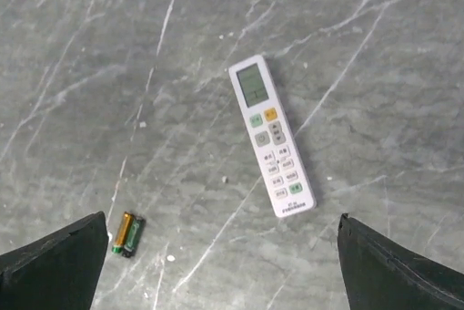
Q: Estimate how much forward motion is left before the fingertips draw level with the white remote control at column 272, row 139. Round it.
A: 17 centimetres
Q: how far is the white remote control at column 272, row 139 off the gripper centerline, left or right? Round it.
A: right: 4 centimetres
